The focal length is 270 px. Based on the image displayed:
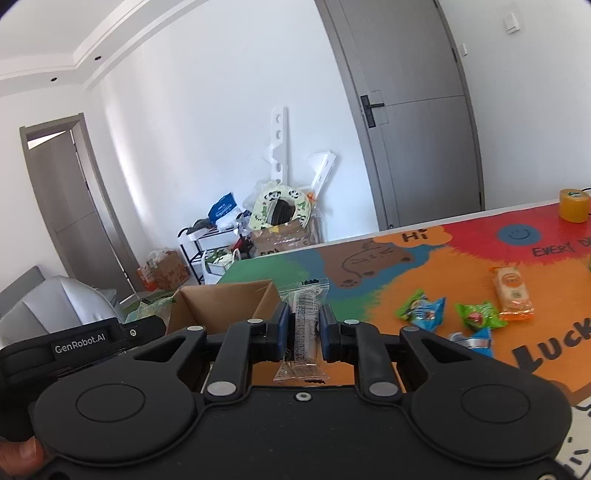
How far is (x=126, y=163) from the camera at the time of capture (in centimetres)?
220.3

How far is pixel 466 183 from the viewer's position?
1745 mm

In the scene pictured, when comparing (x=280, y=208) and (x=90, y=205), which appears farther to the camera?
(x=90, y=205)

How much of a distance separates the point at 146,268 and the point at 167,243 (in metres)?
0.330

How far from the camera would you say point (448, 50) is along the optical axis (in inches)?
53.41

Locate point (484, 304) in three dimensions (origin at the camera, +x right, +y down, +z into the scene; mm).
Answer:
(208, 71, 264)

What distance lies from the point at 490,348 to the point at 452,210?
1.903 m

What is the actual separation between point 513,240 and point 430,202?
1600 mm

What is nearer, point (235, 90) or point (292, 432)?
point (292, 432)

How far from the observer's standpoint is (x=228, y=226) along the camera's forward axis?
2051 millimetres

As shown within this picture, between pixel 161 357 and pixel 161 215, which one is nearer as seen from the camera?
pixel 161 357

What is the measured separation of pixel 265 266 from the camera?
1.984ft

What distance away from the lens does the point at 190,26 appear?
1.553 metres

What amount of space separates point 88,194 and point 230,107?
1711mm

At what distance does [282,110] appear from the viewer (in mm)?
1764

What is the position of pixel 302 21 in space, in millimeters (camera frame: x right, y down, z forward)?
(-10, -1538, 1463)

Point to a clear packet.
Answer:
[303, 325]

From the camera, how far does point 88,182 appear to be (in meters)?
2.080
